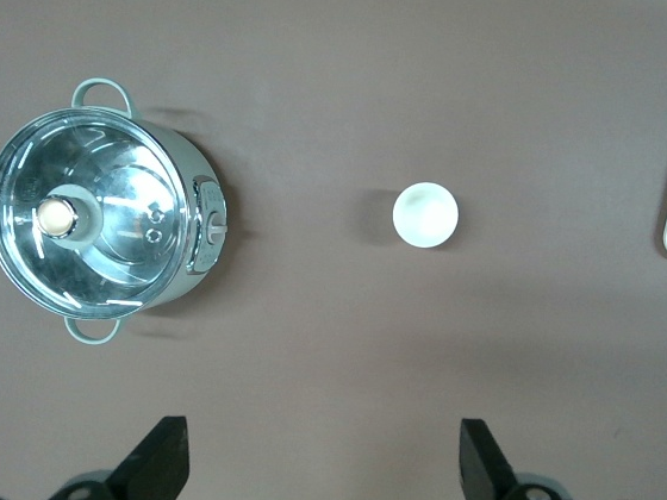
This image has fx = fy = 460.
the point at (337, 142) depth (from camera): 63.7 cm
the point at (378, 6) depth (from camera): 61.7 cm
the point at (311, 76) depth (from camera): 63.3 cm
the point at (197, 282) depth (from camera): 61.2 cm
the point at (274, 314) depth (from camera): 66.4 cm
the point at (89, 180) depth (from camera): 59.6 cm
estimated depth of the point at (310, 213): 64.8 cm
